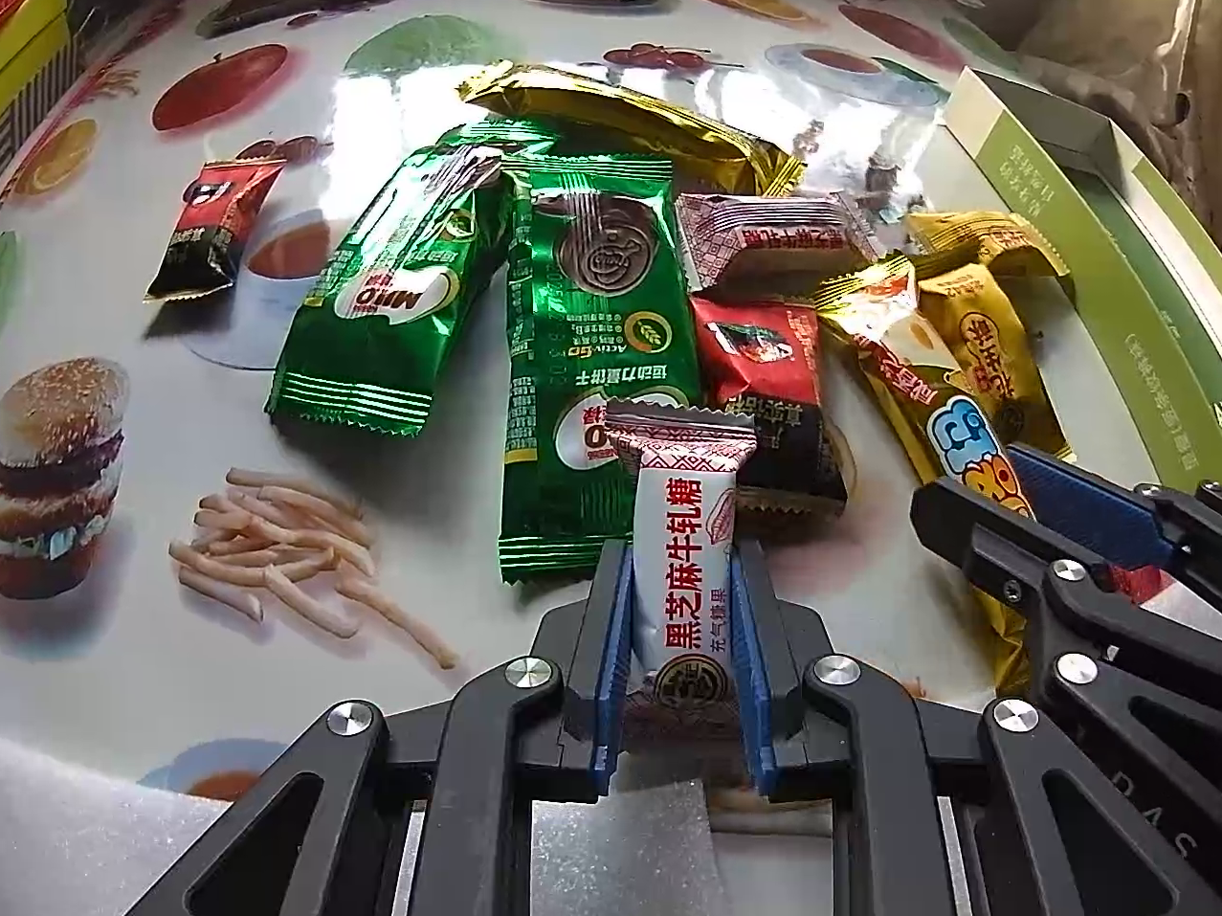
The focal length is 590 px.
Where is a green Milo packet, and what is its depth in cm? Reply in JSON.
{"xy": [601, 326], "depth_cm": 14.3}
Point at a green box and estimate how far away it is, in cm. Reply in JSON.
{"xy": [1159, 279], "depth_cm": 24.3}
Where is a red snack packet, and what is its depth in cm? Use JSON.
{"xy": [224, 201], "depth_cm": 14.5}
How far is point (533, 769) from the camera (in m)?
0.07
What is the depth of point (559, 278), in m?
0.14
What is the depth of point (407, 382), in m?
0.13
